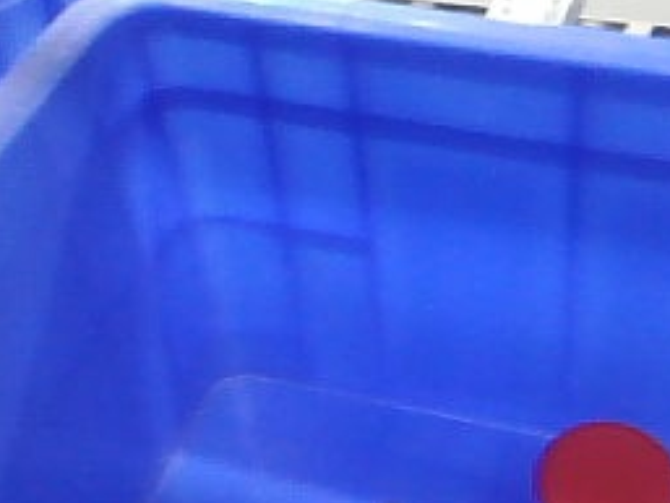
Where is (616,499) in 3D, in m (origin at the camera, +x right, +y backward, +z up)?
(0.069, -0.311, -0.061)

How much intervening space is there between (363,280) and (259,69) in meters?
0.077

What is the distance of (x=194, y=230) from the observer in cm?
39.6

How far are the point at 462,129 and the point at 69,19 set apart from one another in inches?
4.22

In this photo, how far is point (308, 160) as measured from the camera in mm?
362

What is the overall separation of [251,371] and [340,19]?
15.1cm

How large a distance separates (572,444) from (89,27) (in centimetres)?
16.5

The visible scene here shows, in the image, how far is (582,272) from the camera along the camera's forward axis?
35.5 centimetres

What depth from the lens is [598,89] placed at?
31.2 cm

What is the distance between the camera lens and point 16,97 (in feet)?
1.051

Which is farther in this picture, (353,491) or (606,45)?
(353,491)

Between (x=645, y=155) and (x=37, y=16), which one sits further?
(x=37, y=16)

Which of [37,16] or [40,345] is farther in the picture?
[37,16]

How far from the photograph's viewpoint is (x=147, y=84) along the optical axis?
1.175 feet

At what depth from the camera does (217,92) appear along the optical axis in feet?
1.172

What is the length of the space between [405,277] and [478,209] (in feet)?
0.129

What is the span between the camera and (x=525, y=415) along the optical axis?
405 millimetres

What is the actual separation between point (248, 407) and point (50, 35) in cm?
15.1

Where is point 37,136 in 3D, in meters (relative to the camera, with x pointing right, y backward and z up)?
(-0.074, -0.321, 0.028)

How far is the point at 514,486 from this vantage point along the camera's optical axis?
39.8cm

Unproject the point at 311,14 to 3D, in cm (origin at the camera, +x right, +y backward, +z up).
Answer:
(-0.6, -33.2, 6.1)
